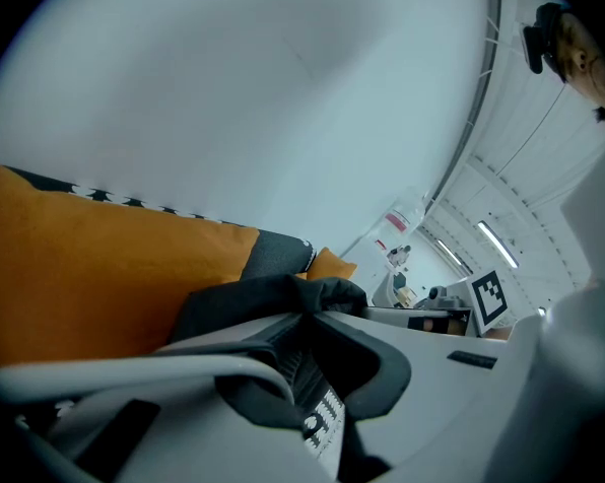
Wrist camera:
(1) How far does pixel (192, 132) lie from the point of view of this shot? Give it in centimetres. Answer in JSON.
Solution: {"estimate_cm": 18.2}
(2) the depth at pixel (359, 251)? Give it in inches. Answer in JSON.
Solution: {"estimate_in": 44.6}
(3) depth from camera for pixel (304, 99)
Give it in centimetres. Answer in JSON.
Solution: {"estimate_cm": 24.2}
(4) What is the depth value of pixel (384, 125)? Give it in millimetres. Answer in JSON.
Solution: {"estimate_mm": 420}
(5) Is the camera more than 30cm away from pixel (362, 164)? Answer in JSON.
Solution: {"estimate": true}
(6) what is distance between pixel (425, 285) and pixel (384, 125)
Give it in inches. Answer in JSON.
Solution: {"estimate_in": 222.4}
